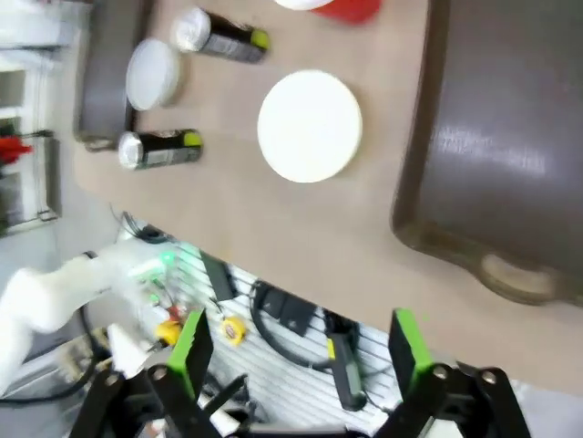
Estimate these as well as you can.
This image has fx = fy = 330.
Input: distance camera point (242, 82)
Output: around 408 millimetres
Input: Need to know if point (195, 285) is further from the camera than point (117, 380). Write 1 for yes and 0 for no.
Output: 1
Input: Point (414, 162) farther than point (201, 365) by?
Output: around 180 millimetres
Input: Which one is more distant from the lens: point (352, 298) or point (536, 207)?
Output: point (352, 298)
Input: Tell me how far it is between point (117, 380) and point (195, 285).
Output: around 717 millimetres
